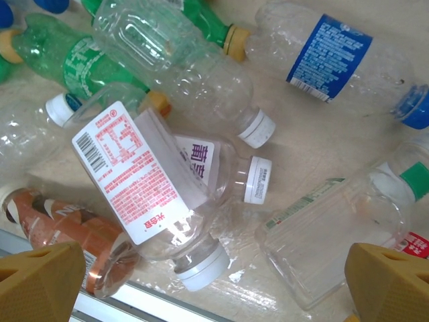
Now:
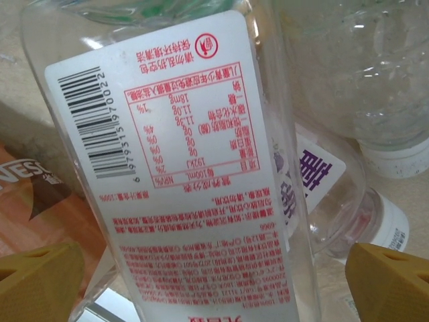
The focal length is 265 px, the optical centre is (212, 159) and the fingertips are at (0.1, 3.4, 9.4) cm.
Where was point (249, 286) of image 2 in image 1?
[158, 194]
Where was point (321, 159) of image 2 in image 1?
[201, 145]
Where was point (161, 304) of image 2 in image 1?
[132, 222]
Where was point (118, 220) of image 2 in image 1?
[106, 187]
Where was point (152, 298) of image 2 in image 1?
[128, 221]
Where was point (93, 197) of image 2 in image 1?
[93, 181]
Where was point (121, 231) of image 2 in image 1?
[108, 192]
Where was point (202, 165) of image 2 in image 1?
[124, 150]
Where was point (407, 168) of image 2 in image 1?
[260, 137]
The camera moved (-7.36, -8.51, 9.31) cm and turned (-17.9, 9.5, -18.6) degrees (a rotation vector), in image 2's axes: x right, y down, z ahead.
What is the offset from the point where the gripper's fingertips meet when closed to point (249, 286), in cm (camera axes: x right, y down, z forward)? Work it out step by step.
Same point in image 1: (158, 194)
Lens distortion: small
Without the rotation = (158, 194) rotated by (17.9, -9.5, 18.6) degrees = (114, 83)
Shift in y = 83 - 286 = -203 px
Pixels from centre = 83 - 159 = -76 px
Depth = (focal length * move down - pixels from centre * move ahead) / shift = (265 * (-8.51) - (-76) * 9.31) / (-203) = (-2255.15 - (-707.56)) / (-203) = -1547.59 / (-203) = 7.6 cm
Right of the camera = (x - centre x) * depth / focal length = (249 - 212) * 7.6 / 265 = 1.1 cm
Down from the camera = (y - centre y) * depth / focal length = (286 - 159) * 7.6 / 265 = 3.6 cm
From the fingertips = (right, down, depth) - fingertips = (1.1, 3.6, 7.6) - (0.1, 3.4, 9.4) = (1.0, 0.2, -1.8) cm
Between the fingers? yes
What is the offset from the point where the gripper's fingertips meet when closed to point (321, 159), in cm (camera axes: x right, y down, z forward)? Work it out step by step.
Same point in image 1: (201, 145)
Lens distortion: small
Without the rotation = (201, 145) rotated by (17.9, -9.5, 18.6) degrees = (174, 47)
Shift in x = 174 - 321 = -147 px
Pixels from centre = 174 - 212 = -38 px
Depth = (focal length * move right - pixels from centre * move ahead) / shift = (265 * (-7.36) - (-38) * 9.31) / (-147) = (-1950.4 - (-353.78)) / (-147) = -1596.62 / (-147) = 10.9 cm
Right of the camera = (x - centre x) * depth / focal length = (321 - 212) * 10.9 / 265 = 4.5 cm
Down from the camera = (y - centre y) * depth / focal length = (159 - 159) * 10.9 / 265 = 0.0 cm
From the fingertips = (right, down, depth) - fingertips = (4.5, 0.0, 10.9) - (0.1, 3.4, 9.4) = (4.4, -3.4, 1.5) cm
Between the fingers? no
